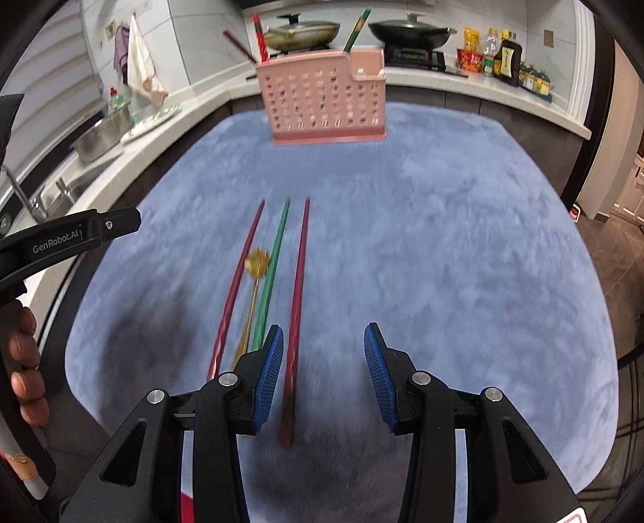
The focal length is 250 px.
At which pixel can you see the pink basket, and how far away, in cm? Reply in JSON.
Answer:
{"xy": [326, 96], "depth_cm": 29.2}

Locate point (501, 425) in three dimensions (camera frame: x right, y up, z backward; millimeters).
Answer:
(53, -47, -49)

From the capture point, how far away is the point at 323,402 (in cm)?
15.3

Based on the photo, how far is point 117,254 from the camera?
0.907ft

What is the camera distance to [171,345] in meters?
0.188

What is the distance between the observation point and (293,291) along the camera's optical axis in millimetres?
207

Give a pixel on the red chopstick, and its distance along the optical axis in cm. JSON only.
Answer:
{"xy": [296, 297], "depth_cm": 20.1}

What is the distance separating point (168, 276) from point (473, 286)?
30.4 cm

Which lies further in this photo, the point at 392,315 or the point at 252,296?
the point at 252,296

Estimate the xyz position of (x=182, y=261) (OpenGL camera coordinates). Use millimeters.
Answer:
(-157, 10, -245)

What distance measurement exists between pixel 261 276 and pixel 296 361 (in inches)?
3.35

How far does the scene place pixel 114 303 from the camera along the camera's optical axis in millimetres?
224

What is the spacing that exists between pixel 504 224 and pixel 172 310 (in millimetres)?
361

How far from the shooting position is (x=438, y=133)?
35.2 cm

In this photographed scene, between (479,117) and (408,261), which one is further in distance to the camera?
(479,117)

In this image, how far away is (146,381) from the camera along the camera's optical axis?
0.553 feet

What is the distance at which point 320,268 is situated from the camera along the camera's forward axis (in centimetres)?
21.7

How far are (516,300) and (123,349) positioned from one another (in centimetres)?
38.5

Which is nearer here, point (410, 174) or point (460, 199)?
point (460, 199)
